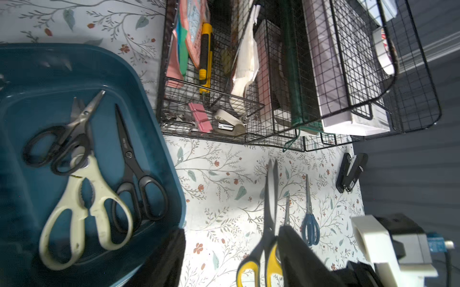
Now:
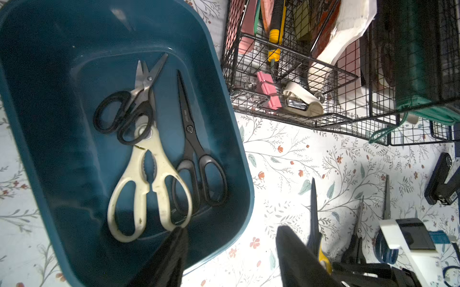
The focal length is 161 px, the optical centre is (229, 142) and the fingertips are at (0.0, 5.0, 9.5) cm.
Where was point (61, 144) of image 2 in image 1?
out of view
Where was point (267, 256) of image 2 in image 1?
[211, 258]
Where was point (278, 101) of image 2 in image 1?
[210, 125]
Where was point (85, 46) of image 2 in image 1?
[14, 87]
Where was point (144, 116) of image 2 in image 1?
[80, 147]
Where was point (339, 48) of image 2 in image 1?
[243, 88]
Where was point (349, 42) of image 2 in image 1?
[247, 84]
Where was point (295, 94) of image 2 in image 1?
[223, 118]
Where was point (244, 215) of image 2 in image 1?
[178, 225]
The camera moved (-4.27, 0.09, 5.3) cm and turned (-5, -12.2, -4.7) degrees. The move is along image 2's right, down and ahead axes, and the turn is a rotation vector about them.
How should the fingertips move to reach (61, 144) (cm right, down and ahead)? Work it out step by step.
In image 1: out of view, so can't triangulate
Depth ≈ 14.5 cm
Right of the camera = (x - centre x) * depth / focal length = (61 - 229) * 14.5 / 161 = -15.1 cm
Down from the camera = (y - centre y) * depth / focal length = (144 - 142) * 14.5 / 161 = 0.2 cm
From the fingertips = (right, down, depth) - fingertips = (-15.1, 0.2, 14.5) - (0.0, 5.0, 9.5) = (-15.1, -4.8, 5.0) cm
Between the fingers? no
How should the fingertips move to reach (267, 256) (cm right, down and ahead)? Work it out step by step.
In image 1: (211, 258)
Lens distortion: small
Corrected for the turn = (211, 258) rotated by (5, 12.2, 4.7) degrees = (237, 237)
Shift in x = 237 - 267 = -30 px
Pixels from centre = 237 - 229 = 8 px
Depth = (focal length * move right - pixels from centre * move ahead) / shift = (161 * (-4.27) - 8 * 5.3) / (-30) = (-687.47 - 42.4) / (-30) = -729.87 / (-30) = 24.3 cm
Right of the camera ≈ 5.8 cm
Down from the camera ≈ 16.0 cm
From the fingertips = (right, down, depth) - fingertips = (5.8, 16.0, 24.3) - (0.0, 5.0, 9.5) = (5.8, 11.0, 14.8) cm
Between the fingers? no
